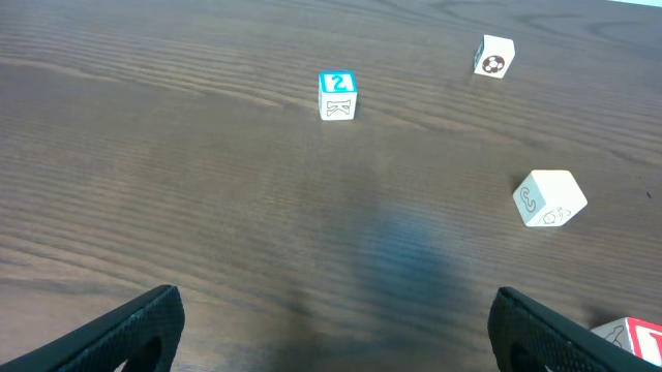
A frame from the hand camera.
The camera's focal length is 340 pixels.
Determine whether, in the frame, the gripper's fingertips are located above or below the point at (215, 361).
Above.
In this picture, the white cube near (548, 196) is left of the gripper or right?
Right.
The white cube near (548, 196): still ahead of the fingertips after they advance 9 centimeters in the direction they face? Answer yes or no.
Yes
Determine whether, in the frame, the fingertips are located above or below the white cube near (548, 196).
Below.
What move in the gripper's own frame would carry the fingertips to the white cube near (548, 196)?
Right: 14.7 centimeters, down: 3.4 centimeters, forward: 13.0 centimeters.
